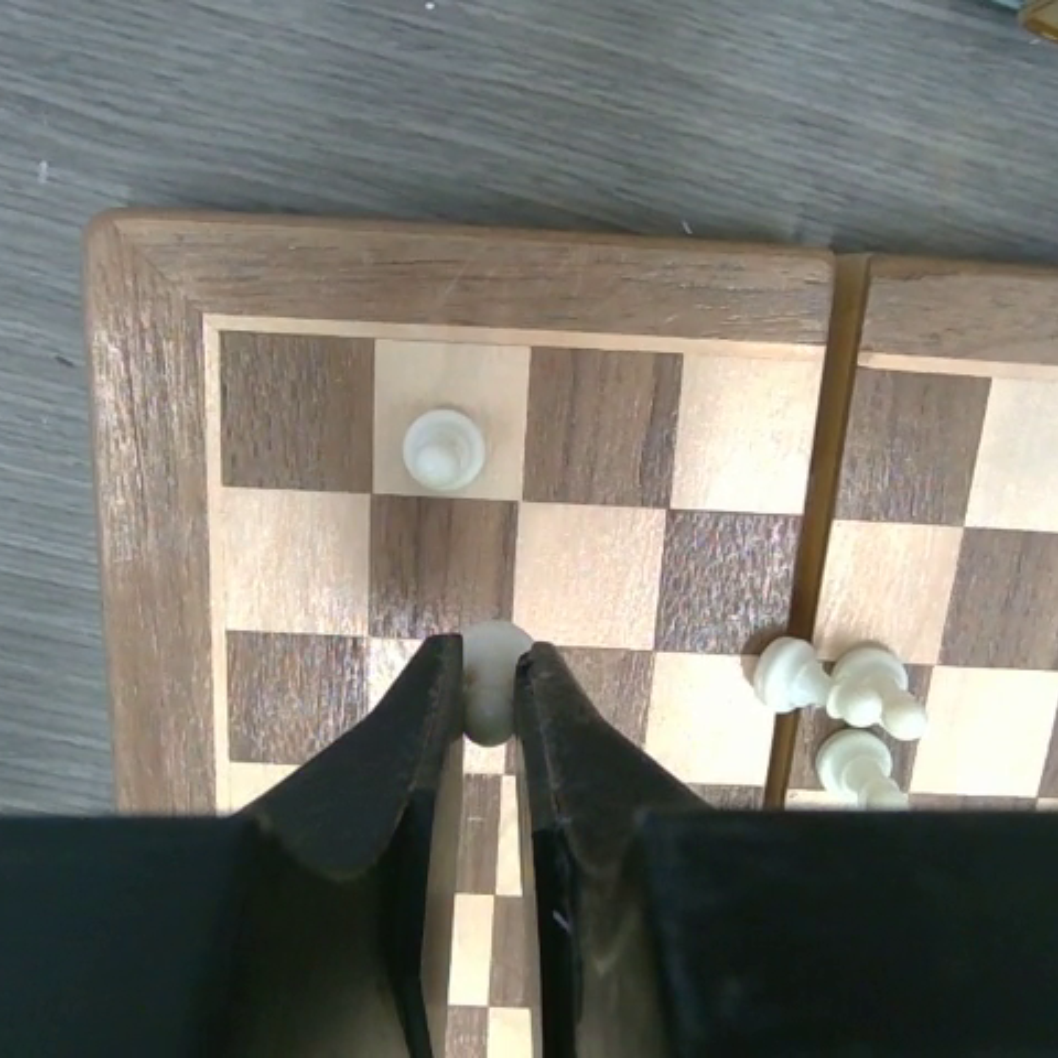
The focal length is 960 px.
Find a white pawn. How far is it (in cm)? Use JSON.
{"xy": [856, 759], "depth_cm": 20.2}
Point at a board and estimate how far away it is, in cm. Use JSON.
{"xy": [823, 441], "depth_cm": 19.4}
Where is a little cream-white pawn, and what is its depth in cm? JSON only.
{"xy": [862, 695], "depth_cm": 19.7}
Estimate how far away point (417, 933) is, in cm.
8.6
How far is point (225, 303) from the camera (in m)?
0.182
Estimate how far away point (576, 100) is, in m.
0.198
